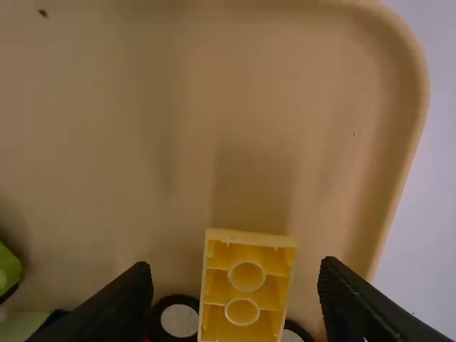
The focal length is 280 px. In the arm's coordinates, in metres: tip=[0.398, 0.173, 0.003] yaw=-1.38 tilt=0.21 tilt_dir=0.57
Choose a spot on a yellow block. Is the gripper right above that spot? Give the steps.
Yellow block: at (244, 293)
Going straight down, the gripper lands at: (236, 269)
Offset right in the image ≈ 0.003 m
Offset up in the image ≈ -0.010 m
Image right, in the arm's axes = (cos(yaw), sin(yaw)) = (cos(-1.38), sin(-1.38)) = (0.190, -0.982)
Image up, in the arm's axes = (-sin(yaw), cos(yaw)) = (0.982, 0.190)
Move = offset right × image right + offset up × image up = 0.003 × (0.190, -0.982) + (-0.010) × (0.982, 0.190) = (-0.009, -0.005) m
New position = tip + move = (0.398, 0.173) + (-0.009, -0.005) = (0.389, 0.168) m
Distance to move = √((-0.009)² + (-0.005)²) = 0.010 m
Lined up (within 0.02 m)? 0.010 < 0.02, so yes
